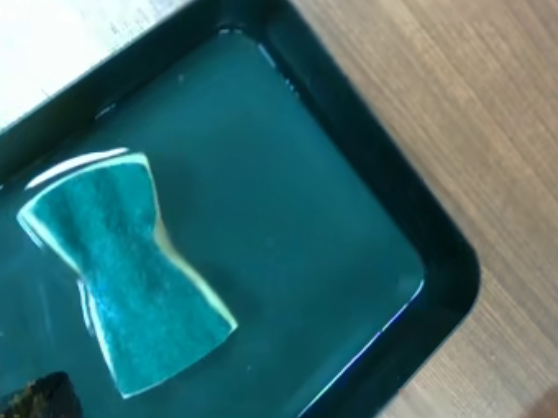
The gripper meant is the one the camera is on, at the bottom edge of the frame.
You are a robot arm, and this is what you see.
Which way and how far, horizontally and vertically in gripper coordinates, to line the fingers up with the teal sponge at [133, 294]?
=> 85 millimetres left, 51 millimetres down
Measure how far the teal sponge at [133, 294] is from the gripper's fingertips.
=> 146 millimetres
